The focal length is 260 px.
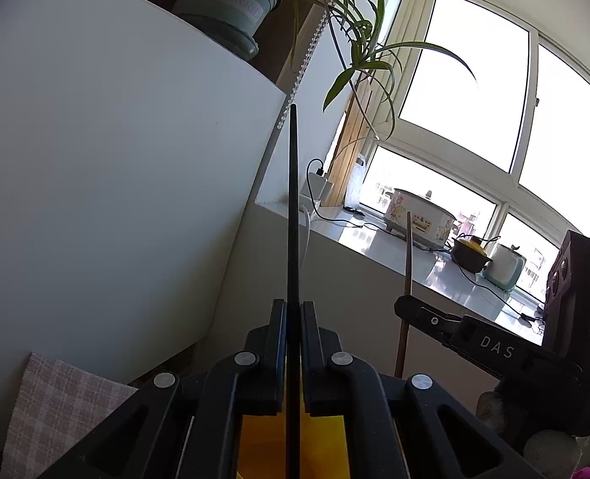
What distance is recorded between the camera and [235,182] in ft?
1.269

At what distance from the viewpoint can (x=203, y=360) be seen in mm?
548

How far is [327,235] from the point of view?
41.9 cm

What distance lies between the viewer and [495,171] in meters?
0.846

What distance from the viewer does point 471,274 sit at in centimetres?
77.0

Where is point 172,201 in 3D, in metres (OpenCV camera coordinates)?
(-0.148, -0.046, 0.286)

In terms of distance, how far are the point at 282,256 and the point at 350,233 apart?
153 millimetres

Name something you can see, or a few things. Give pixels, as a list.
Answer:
- black chopstick (292,212)
- brown chopstick (409,243)
- checked cloth (59,405)
- yellow holder (324,460)

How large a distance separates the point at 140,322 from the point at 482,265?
3.394 ft

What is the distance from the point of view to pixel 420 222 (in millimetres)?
763

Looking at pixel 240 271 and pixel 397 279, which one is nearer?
pixel 397 279

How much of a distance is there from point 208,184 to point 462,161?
1.049 metres

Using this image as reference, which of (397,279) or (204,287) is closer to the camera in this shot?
(397,279)

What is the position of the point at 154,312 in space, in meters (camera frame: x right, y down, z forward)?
(-0.210, 0.110, 0.337)

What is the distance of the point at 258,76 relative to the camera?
30.5 cm

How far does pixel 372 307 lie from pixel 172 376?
367 mm

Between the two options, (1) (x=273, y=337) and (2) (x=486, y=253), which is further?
(2) (x=486, y=253)

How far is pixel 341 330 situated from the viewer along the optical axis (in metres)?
0.410
